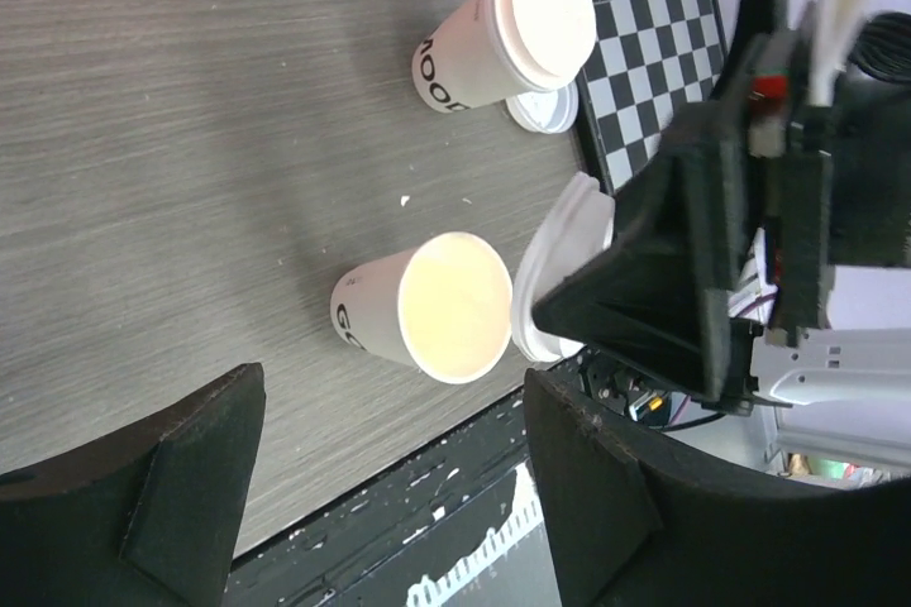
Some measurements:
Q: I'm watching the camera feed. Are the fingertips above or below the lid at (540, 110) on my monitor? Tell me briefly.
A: In the image, the fingertips are below the lid at (540, 110).
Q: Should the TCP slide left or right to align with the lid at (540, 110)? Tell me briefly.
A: From what I can see, right.
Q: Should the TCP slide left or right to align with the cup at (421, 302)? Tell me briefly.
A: From what I can see, right.
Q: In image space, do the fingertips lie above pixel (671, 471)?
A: Yes.
